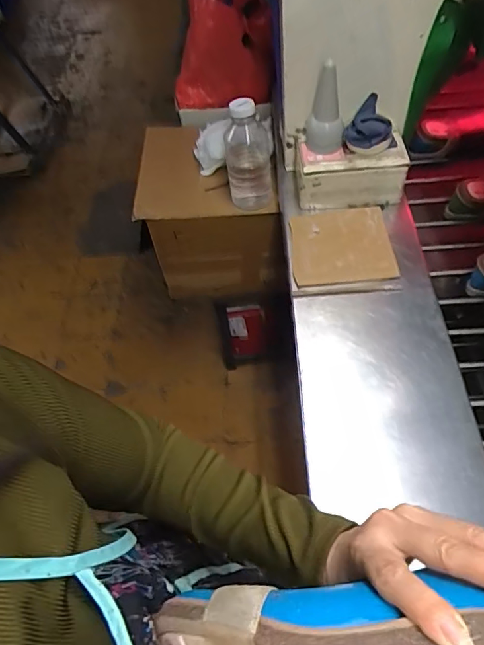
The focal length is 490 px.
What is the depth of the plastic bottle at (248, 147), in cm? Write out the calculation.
Edges: (244, 98), (251, 210)
Real size ≈ 24.0 cm
Apparent size = √((251 - 244)² + (210 - 98)²) = 112 px
Distance = focal length × real size / apparent size = 490 × 24.0 / 112 = 105.0 cm
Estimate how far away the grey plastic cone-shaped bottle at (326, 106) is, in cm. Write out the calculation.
Edges: (327, 59), (326, 155)
Real size ≈ 17.0 cm
Apparent size = √((327 - 326)² + (155 - 59)²) = 96 px
Distance = focal length × real size / apparent size = 490 × 17.0 / 96 = 86.8 cm
